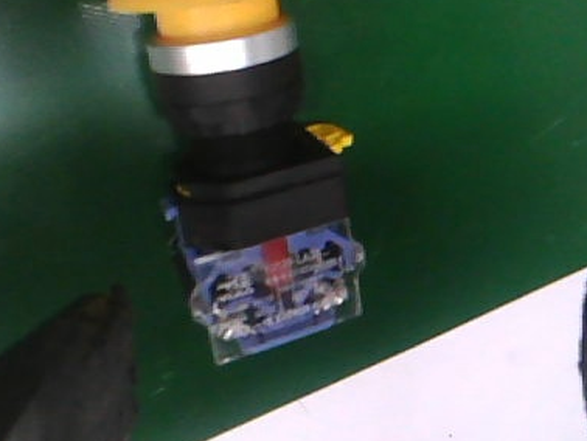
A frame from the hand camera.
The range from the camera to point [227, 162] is 157 millimeters.
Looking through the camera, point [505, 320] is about 290 millimeters away.
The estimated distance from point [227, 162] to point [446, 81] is 58 millimeters.
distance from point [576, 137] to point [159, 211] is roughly 106 millimeters
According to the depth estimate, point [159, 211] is 176 millimeters from the camera.
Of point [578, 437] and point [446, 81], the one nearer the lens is point [446, 81].
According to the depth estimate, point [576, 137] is 191 millimeters from the camera.
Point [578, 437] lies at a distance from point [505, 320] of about 78 millimeters.
